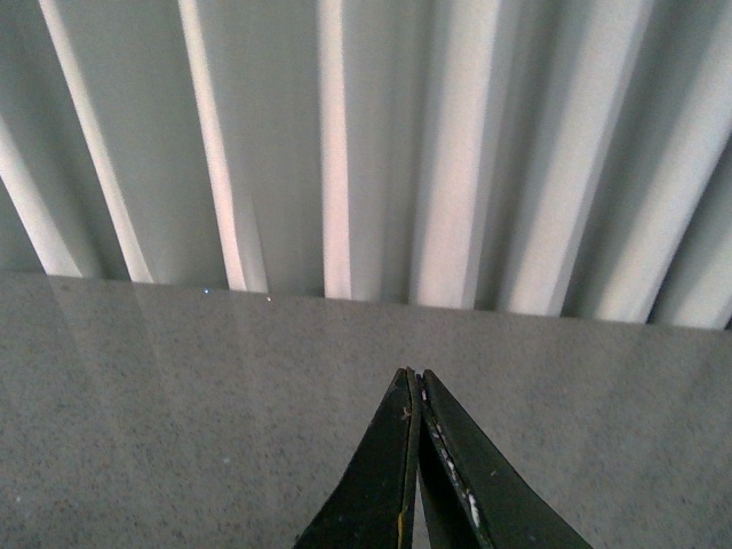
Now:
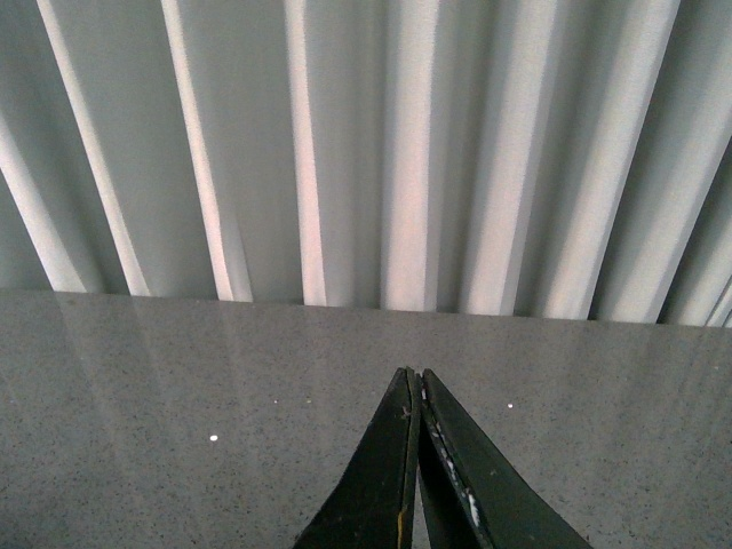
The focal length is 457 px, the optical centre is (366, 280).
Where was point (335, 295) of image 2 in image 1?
[361, 288]
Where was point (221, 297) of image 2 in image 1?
[232, 286]
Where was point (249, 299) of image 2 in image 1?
[264, 288]
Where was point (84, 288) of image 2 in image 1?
[79, 273]
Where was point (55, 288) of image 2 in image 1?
[47, 271]
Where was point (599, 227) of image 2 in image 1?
[676, 220]
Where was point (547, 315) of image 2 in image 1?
[601, 316]
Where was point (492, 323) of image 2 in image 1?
[539, 324]
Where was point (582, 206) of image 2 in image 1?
[657, 195]
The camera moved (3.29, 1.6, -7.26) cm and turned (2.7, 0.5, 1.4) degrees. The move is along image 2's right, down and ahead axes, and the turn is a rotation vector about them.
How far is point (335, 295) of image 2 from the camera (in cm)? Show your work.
Match in image 1: (361, 288)
Lens distortion: small
With the camera's turn undone = (361, 288) rotated by (-2.7, -0.5, -1.4) degrees = (357, 310)
Disparity in x = 357 − 335 = 22 px
Pixels from centre = 357 − 366 = -9 px
Depth = (focal length × move right − pixels from centre × move ahead) / disparity = (457 × 3.29 − (-9) × (-7.26)) / 22 = (1503.53 − 65.34) / 22 = 1438.19 / 22 = 65.4 cm
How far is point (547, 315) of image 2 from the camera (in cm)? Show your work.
Match in image 1: (601, 316)
Lens distortion: small
With the camera's turn undone = (601, 316) rotated by (-2.7, -0.5, -1.4) degrees = (598, 332)
Disparity in x = 598 − 547 = 51 px
Pixels from centre = 598 − 366 = 232 px
Depth = (focal length × move right − pixels from centre × move ahead) / disparity = (457 × 3.29 − 232 × (-7.26)) / 51 = (1503.53 − (-1684.32)) / 51 = 3187.85 / 51 = 62.5 cm
